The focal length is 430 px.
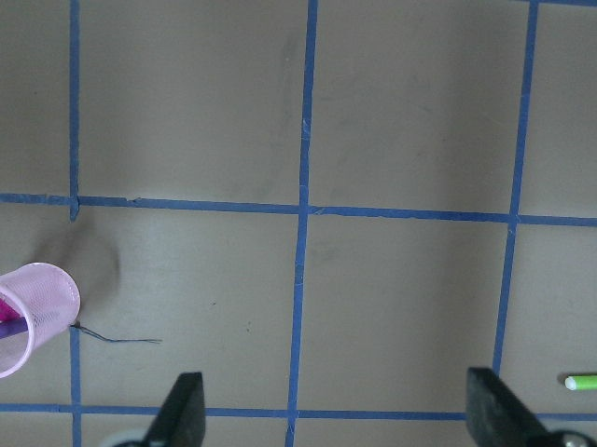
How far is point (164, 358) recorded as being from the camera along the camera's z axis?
49.1 centimetres

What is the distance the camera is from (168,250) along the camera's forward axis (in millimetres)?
476

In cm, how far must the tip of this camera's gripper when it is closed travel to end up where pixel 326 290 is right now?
33.0

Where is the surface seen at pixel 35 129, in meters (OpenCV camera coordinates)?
(-0.278, -0.099, 0.455)

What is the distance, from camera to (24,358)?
380mm

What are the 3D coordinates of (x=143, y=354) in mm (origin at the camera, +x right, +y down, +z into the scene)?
(-177, 148, 489)

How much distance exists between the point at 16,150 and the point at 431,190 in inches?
17.63

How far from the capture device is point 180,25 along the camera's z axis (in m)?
0.449

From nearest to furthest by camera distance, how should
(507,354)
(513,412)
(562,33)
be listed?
1. (513,412)
2. (562,33)
3. (507,354)

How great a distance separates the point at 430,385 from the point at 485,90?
0.340 m

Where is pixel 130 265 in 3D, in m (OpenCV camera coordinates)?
(-0.187, 0.047, 0.476)

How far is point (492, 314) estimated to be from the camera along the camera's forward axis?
19.77 inches

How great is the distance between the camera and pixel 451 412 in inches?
20.26

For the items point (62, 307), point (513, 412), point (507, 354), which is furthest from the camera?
point (507, 354)

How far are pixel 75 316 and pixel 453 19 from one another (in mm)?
517

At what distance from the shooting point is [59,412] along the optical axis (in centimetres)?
49.2

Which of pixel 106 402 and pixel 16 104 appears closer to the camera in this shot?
pixel 16 104

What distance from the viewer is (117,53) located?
1.473 feet

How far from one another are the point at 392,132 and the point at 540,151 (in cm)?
16.9

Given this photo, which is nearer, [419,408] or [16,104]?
[16,104]

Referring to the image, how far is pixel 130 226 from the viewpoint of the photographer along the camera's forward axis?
1.545 feet

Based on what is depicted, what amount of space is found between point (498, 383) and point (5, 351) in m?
0.447

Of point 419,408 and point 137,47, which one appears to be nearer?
point 137,47

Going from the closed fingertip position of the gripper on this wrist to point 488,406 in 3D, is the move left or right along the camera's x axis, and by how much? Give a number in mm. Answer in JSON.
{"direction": "right", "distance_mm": 44}

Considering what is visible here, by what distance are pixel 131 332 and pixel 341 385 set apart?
247 millimetres

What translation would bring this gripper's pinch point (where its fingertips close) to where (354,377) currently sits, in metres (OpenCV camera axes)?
(0.051, 0.122, 0.344)

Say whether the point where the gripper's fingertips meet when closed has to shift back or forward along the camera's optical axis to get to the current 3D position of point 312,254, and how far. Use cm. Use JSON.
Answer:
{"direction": "forward", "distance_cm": 32.4}
